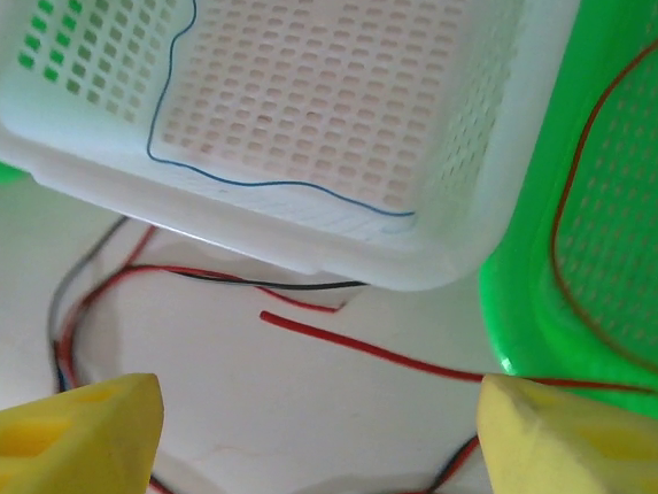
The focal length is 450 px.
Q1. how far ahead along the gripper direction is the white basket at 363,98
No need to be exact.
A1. about 22 cm

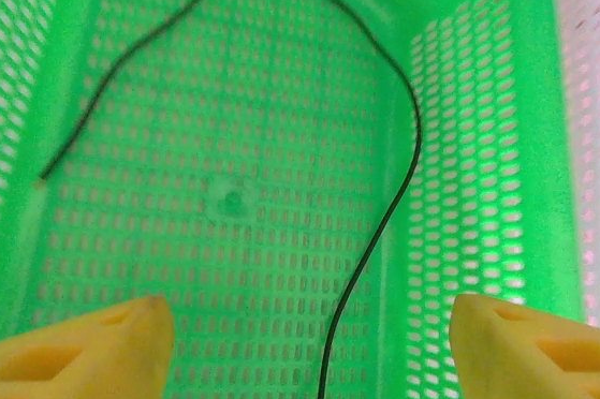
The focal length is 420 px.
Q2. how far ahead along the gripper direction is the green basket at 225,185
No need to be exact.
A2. about 13 cm

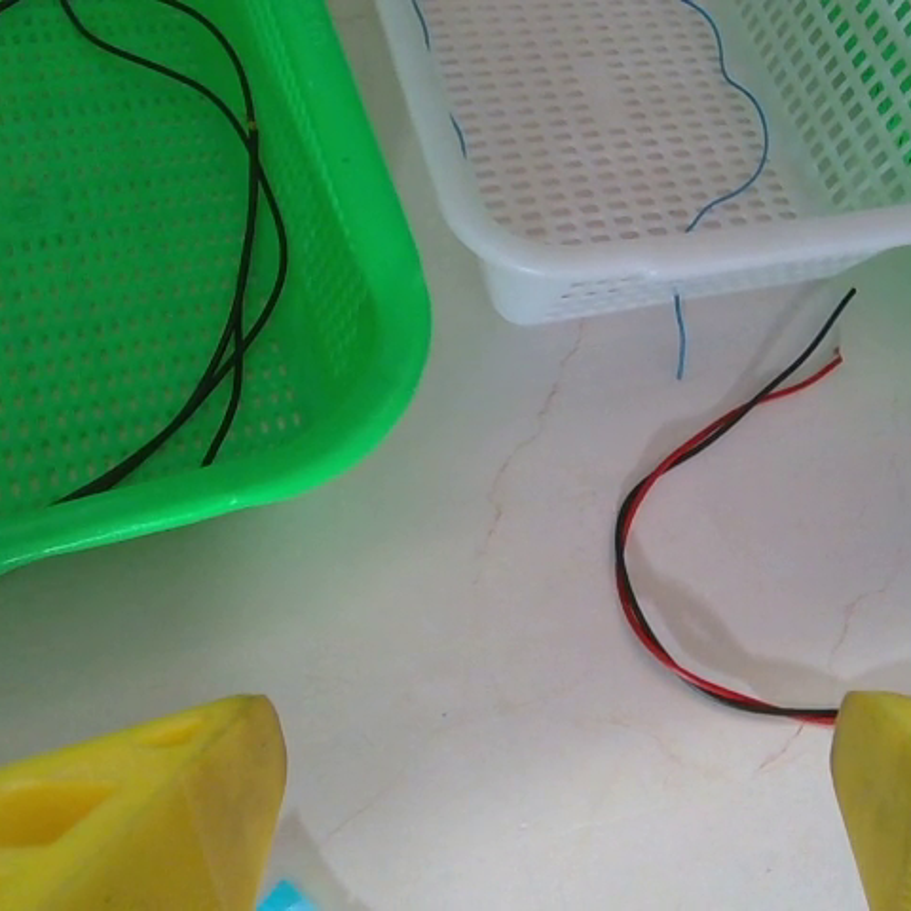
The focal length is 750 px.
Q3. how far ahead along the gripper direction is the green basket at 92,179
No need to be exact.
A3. about 28 cm

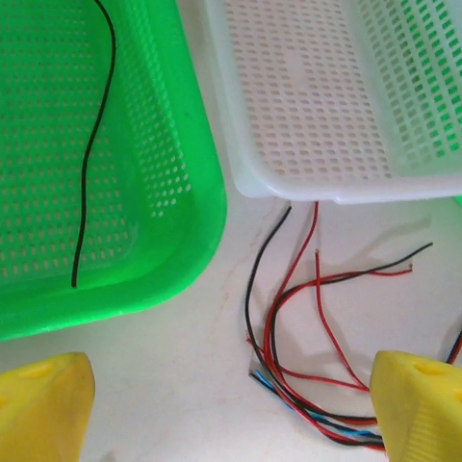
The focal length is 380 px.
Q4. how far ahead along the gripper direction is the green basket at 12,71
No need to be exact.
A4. about 25 cm

